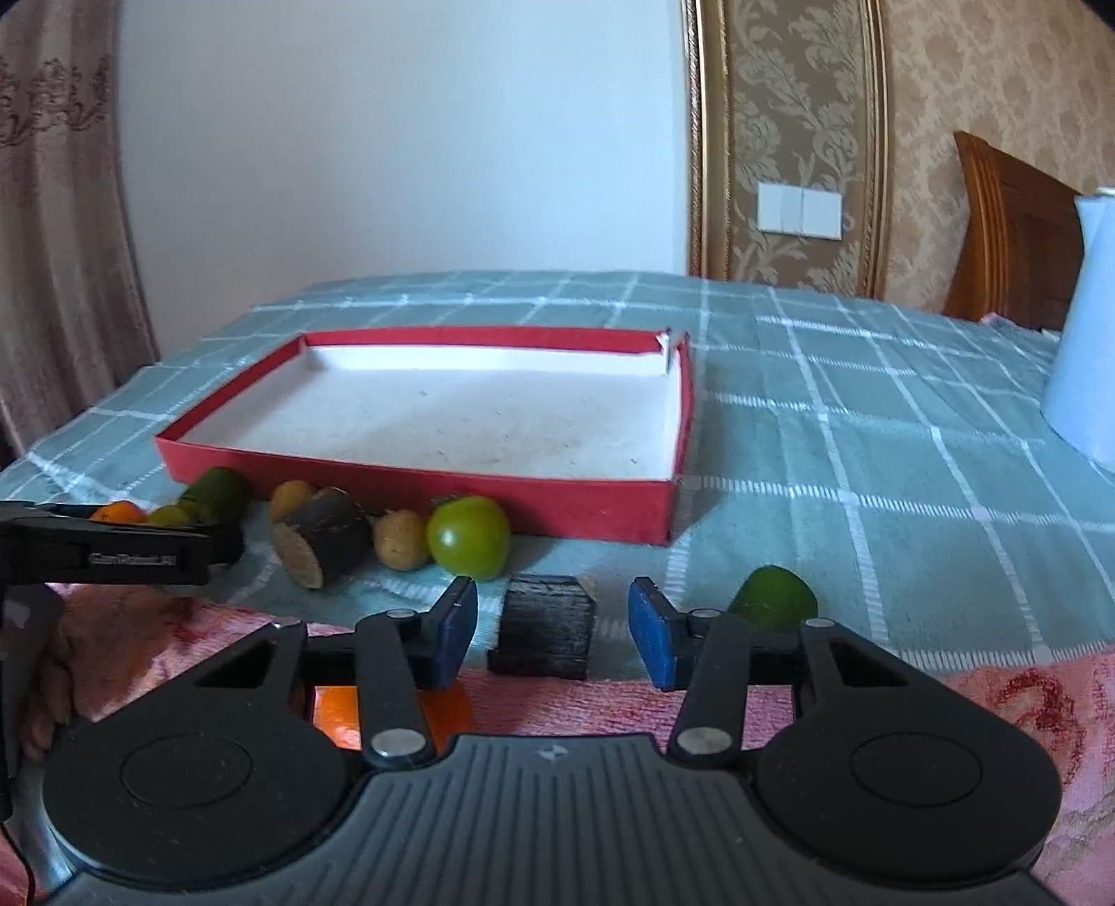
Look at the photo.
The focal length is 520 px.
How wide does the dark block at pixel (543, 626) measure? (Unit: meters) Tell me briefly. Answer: The breadth of the dark block at pixel (543, 626) is about 0.029 meters.
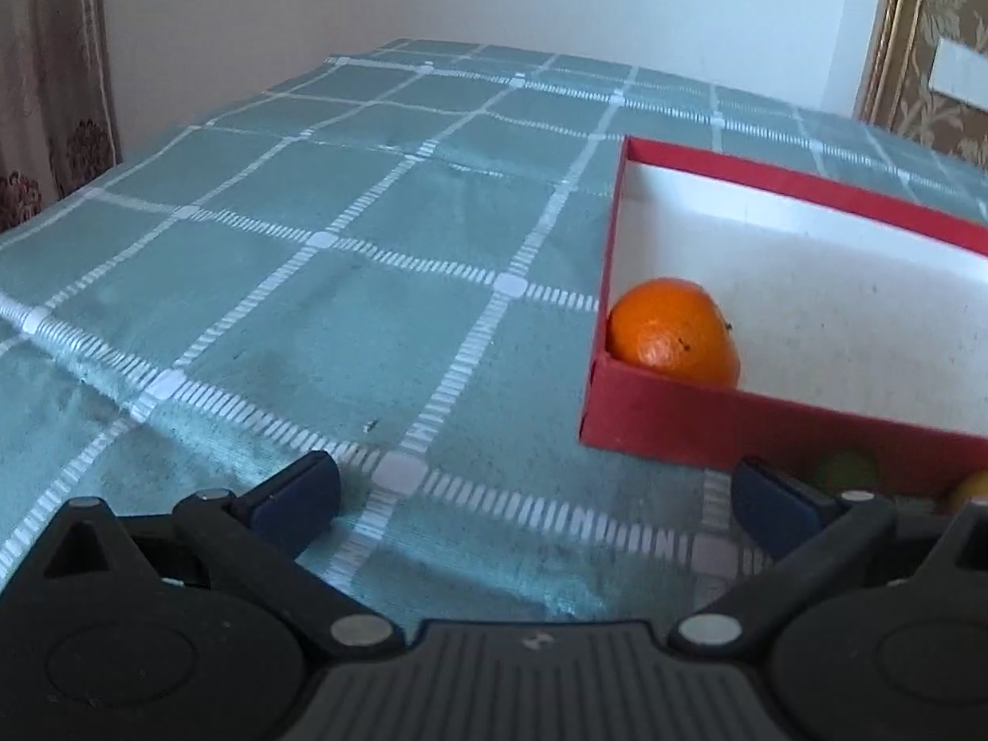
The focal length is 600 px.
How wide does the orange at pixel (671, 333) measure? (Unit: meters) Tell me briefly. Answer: The breadth of the orange at pixel (671, 333) is about 0.037 meters.
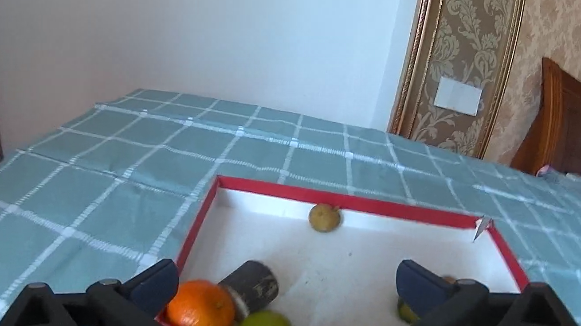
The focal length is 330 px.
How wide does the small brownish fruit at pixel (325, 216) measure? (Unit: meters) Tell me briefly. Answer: The breadth of the small brownish fruit at pixel (325, 216) is about 0.034 meters.
